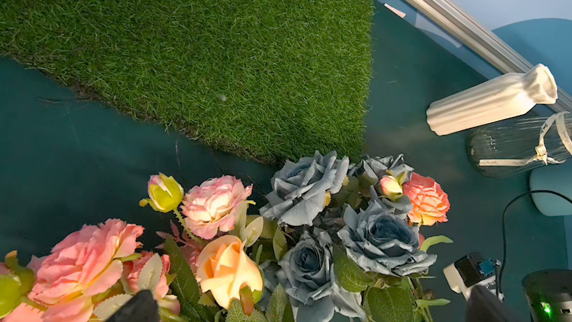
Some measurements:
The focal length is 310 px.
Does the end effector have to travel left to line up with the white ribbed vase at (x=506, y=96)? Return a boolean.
False

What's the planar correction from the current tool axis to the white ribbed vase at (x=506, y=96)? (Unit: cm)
right by 26.9 and down by 8.0

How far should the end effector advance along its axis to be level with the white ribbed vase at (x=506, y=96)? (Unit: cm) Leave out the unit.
33.0

